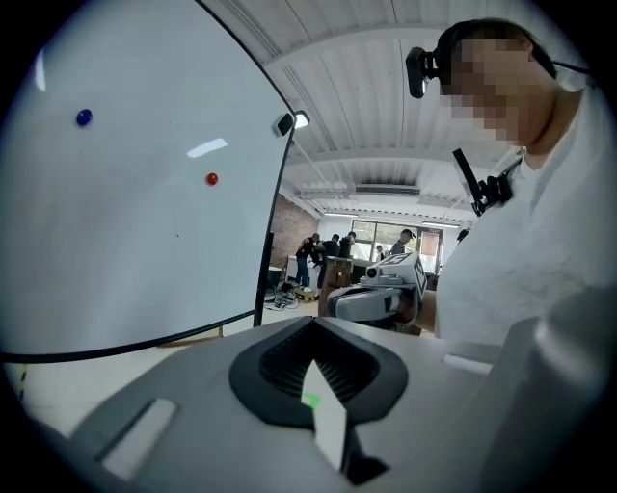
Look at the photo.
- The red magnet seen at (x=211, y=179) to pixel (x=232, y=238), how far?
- Just about 0.18 meters.
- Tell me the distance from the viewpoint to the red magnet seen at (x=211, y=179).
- Roughly 0.31 meters from the viewpoint.
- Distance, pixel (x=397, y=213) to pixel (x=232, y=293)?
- Roughly 4.66 meters in a straight line.
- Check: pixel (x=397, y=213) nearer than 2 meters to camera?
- no
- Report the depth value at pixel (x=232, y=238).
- About 0.40 meters.
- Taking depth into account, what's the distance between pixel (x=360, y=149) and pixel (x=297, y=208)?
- Just about 2.41 meters.
